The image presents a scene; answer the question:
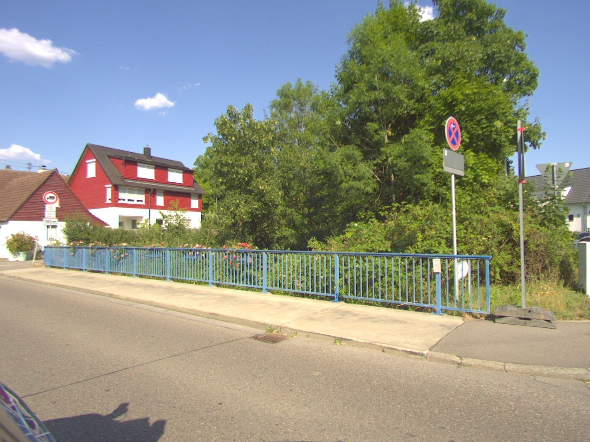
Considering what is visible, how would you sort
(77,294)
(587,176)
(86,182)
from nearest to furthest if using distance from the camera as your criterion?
(77,294)
(86,182)
(587,176)

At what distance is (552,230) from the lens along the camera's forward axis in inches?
318

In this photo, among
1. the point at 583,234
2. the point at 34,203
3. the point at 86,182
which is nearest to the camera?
the point at 583,234

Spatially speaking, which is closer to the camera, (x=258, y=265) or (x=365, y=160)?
(x=258, y=265)

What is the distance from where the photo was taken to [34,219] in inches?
1162

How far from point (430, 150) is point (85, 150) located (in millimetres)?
36040

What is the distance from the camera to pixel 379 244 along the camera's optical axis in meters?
8.95

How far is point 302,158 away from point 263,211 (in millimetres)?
5451

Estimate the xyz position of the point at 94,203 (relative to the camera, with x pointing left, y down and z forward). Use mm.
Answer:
(19520, -1708, 36375)

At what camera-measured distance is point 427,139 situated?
11.8 metres

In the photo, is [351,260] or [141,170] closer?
[351,260]

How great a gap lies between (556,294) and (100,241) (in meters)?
18.1

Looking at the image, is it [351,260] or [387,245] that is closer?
[351,260]

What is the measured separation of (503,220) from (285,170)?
532 inches

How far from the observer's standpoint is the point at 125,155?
1560 inches

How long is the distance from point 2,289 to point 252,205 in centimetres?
918

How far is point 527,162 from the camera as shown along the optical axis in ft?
17.5

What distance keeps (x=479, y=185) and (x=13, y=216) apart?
104 ft

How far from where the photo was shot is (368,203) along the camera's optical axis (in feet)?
48.4

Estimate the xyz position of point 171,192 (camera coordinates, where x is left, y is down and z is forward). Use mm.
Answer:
(13101, -3003, 39475)

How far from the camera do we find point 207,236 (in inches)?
848

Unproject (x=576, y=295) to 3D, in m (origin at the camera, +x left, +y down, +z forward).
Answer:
(-4.97, 1.29, 6.38)

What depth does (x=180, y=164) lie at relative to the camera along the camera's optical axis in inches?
1805
